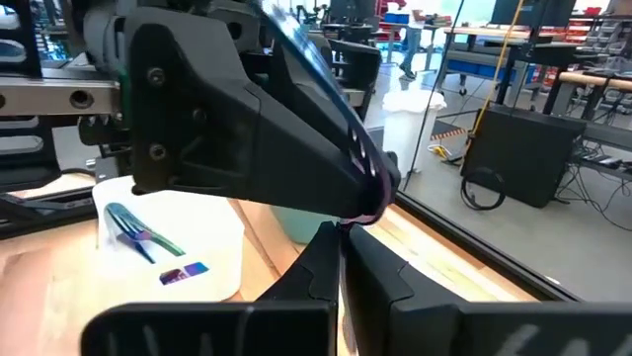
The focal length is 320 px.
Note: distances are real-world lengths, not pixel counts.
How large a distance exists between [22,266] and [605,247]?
2478mm

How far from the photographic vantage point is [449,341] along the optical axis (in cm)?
4.0

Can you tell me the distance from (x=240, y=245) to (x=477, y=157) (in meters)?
2.30

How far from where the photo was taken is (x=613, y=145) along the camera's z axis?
2008 mm

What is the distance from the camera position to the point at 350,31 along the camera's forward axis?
437.7 cm

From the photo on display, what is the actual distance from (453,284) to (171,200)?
1.295 ft

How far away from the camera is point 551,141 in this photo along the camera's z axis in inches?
77.34

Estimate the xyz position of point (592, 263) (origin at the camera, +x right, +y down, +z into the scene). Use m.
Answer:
(1.479, 0.442, 1.682)

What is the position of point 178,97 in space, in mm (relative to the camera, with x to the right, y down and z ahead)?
(-42, -25, 98)

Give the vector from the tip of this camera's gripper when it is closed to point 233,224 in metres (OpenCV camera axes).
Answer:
(-0.099, 0.031, 0.246)

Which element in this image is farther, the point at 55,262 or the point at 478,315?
the point at 55,262

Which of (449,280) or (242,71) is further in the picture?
(449,280)

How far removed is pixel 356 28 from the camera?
4.34 m

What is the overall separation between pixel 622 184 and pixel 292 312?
3.21m

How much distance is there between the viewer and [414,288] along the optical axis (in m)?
0.06

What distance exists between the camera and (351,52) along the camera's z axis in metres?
0.17

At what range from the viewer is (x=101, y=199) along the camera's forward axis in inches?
15.59

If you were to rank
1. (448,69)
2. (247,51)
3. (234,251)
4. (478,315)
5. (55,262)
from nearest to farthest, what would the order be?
(478,315) < (247,51) < (234,251) < (55,262) < (448,69)

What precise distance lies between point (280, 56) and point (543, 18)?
292.5 centimetres

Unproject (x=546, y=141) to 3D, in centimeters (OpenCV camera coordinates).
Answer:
(145.6, -23.8, 198.0)

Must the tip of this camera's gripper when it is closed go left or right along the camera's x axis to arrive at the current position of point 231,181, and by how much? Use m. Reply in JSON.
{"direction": "left", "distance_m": 0.035}

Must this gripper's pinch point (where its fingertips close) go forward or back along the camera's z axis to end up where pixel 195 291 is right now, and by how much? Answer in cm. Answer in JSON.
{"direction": "forward", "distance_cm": 21.7}

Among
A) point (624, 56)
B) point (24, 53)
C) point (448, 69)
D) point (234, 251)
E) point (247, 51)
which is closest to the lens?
point (24, 53)

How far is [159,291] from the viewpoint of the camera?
0.30 meters

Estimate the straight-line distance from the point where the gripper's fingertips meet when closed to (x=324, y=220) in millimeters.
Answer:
307

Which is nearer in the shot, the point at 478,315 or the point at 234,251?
the point at 478,315

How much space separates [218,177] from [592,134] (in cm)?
269.6
